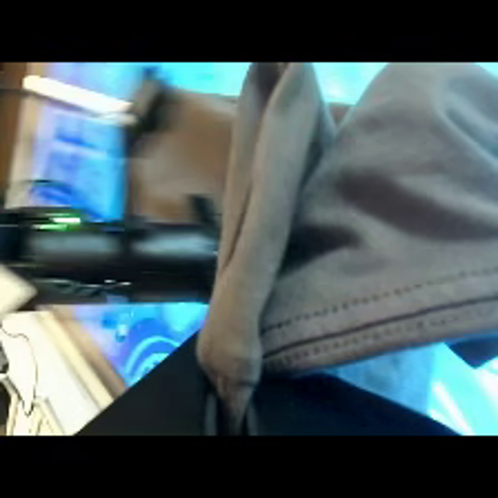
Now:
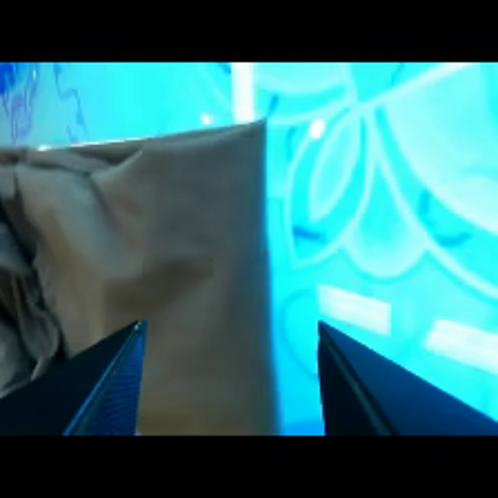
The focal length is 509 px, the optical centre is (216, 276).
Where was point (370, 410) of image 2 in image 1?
on the gripper
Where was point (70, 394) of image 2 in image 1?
on the gripper
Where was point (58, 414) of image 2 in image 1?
on the gripper
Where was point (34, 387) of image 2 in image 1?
on the gripper
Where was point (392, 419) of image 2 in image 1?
on the gripper
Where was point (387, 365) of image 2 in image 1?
on the gripper
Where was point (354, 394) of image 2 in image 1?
on the gripper
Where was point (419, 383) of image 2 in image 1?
on the gripper
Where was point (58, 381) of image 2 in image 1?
on the gripper
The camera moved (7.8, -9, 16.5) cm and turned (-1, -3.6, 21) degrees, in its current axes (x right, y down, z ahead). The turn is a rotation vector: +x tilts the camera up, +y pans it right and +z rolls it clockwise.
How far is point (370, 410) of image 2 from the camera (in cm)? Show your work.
Match in image 1: it moves with the camera, so can't triangulate
Estimated depth ≈ 12.1 cm
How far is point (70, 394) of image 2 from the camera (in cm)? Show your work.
Match in image 1: it moves with the camera, so can't triangulate
Estimated depth ≈ 11.2 cm
